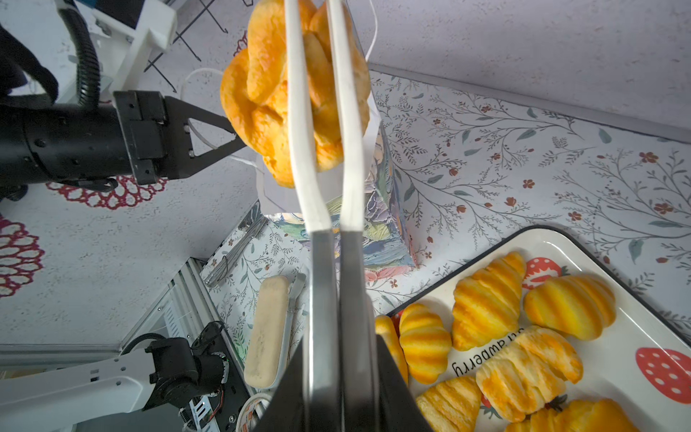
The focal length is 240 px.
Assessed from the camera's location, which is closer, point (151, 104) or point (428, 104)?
point (151, 104)

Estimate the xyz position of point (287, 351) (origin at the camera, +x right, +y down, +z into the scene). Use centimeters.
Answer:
(-10.1, 24.2, 44.0)

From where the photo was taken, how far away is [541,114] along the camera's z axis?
43.8 centimetres

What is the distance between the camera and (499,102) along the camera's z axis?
0.48 m

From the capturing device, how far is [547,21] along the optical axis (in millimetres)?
382

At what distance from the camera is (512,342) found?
30.7 cm

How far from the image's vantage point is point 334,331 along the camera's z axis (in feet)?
0.20

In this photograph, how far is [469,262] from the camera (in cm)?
37.2

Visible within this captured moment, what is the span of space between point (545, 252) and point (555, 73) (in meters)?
0.31

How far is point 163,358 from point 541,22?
2.561 ft

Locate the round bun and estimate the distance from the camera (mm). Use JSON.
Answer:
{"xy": [261, 112], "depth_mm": 102}

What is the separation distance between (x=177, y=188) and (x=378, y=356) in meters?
0.66

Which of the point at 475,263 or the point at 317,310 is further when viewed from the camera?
the point at 475,263

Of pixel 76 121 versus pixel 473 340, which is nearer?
pixel 76 121

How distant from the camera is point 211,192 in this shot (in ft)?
2.10

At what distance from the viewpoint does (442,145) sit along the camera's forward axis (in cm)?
49.5

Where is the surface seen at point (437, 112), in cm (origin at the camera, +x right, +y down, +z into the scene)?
(20.7, -20.2, 53.3)

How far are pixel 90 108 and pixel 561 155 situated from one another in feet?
1.94
